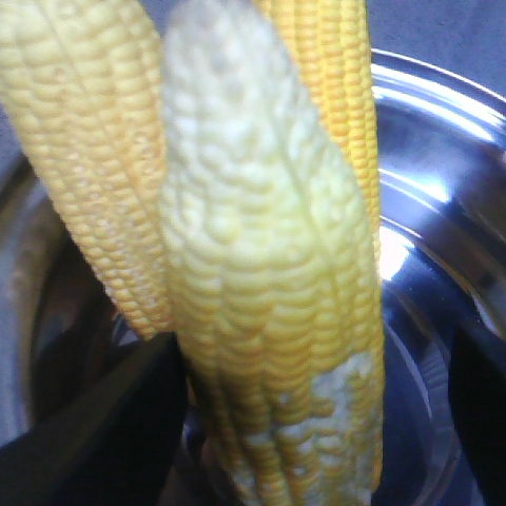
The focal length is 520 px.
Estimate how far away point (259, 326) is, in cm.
9.2
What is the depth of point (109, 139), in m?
0.129
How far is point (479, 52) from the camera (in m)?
0.520
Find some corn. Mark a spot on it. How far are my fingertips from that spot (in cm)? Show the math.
Where the fingertips would meet: at (317, 362), depth ≈ 12.0 cm
Corn: at (273, 281), depth ≈ 8.9 cm
Forward = object depth - fingertip depth = 8.9 - 12.0 = -3.1 cm
Right of the fingertips ≈ -0.8 cm
Down from the fingertips ≈ -2.2 cm
Straight-line distance = sqrt(forward^2 + right^2 + down^2) = sqrt((-3.1)^2 + (-0.8)^2 + (-2.2)^2) = 3.9 cm
